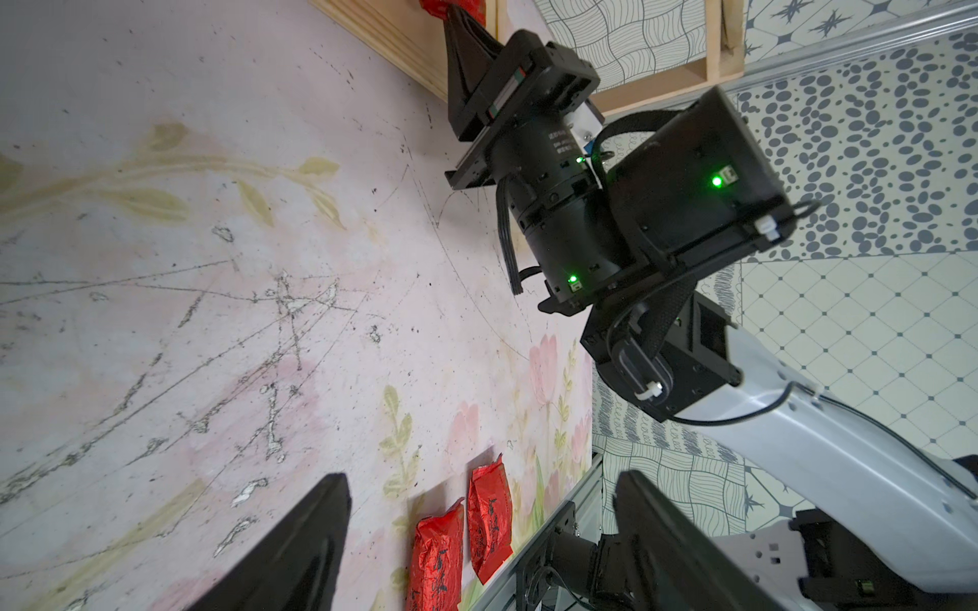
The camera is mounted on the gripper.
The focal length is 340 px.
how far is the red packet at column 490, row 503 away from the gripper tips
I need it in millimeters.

290 millimeters away.

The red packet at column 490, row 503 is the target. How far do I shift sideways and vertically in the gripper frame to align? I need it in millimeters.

You'd move 8 millimeters to the right and 242 millimeters down.

